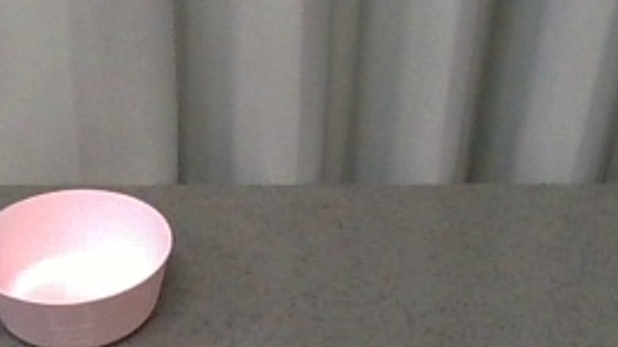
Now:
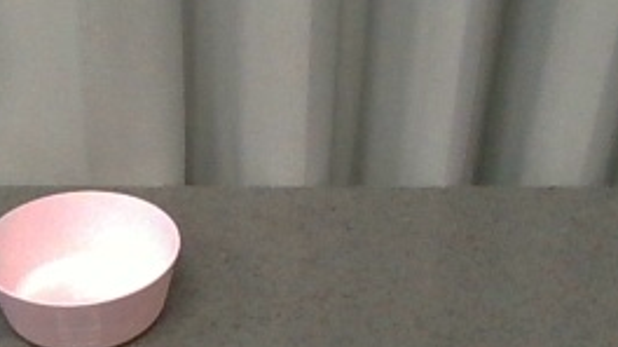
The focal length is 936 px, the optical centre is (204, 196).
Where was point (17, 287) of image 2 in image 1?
[10, 285]
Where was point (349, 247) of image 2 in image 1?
[342, 244]
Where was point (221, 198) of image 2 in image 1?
[213, 196]
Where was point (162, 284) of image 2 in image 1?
[154, 282]
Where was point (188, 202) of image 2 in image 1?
[180, 200]
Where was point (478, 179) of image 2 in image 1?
[471, 176]
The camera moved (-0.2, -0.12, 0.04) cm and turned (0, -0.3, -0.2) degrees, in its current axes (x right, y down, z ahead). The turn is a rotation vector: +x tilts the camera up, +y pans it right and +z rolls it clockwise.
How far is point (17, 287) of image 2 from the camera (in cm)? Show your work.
Match in image 1: (10, 285)
Lens distortion: small
With the camera's turn undone = (10, 285) rotated by (0, 0.3, 0.2) degrees = (15, 284)
Disparity in y = 284 − 287 = -3 px, too small to triangulate
Depth by eye ≈ 57.9 cm
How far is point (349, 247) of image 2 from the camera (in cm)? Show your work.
Match in image 1: (342, 244)
Lens distortion: small
With the camera's turn undone = (342, 244) rotated by (0, 0.3, 0.2) degrees = (347, 245)
Disparity in x = 347 − 349 = -2 px, too small to triangulate
Depth by eye ≈ 63.9 cm
